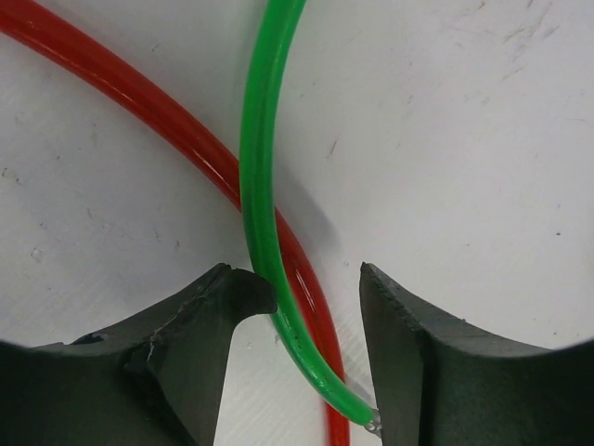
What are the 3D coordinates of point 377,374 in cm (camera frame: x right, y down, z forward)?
(2.5, 4.6, 11.3)

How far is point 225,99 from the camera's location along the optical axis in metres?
0.136

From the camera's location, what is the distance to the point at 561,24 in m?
0.184

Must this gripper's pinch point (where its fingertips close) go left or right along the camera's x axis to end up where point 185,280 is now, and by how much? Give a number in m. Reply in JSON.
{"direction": "left", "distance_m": 0.046}

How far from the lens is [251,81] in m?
0.127

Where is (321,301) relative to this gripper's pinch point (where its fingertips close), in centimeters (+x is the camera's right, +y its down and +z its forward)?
(1.1, 1.6, 1.8)

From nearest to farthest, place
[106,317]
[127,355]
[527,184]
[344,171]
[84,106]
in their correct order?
1. [127,355]
2. [84,106]
3. [106,317]
4. [344,171]
5. [527,184]

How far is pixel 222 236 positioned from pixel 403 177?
8.9 cm

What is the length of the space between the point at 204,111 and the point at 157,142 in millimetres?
21

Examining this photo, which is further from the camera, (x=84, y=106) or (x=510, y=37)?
(x=510, y=37)

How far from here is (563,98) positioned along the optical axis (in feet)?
0.649

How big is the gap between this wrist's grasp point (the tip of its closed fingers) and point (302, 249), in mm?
13

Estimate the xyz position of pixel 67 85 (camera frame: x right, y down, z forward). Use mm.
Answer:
(-75, -46, 117)

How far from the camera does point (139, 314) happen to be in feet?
0.296

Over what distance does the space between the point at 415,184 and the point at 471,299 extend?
0.280 feet

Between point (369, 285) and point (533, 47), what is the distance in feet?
0.511

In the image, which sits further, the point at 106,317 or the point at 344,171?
the point at 344,171

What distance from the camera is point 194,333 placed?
0.090 m

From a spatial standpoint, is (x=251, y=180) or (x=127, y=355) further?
(x=251, y=180)

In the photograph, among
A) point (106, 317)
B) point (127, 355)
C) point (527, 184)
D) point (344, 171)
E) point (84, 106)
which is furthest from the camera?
point (527, 184)

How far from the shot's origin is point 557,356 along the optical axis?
3.9 centimetres

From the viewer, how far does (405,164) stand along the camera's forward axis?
0.172m

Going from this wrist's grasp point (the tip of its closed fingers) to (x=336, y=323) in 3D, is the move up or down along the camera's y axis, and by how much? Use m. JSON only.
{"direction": "down", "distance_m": 0.030}

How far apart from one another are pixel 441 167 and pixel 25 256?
179 mm

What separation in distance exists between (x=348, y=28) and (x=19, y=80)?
0.117 metres

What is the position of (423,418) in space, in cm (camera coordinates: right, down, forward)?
(2.5, 3.7, 7.0)

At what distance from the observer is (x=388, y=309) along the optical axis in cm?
9.8
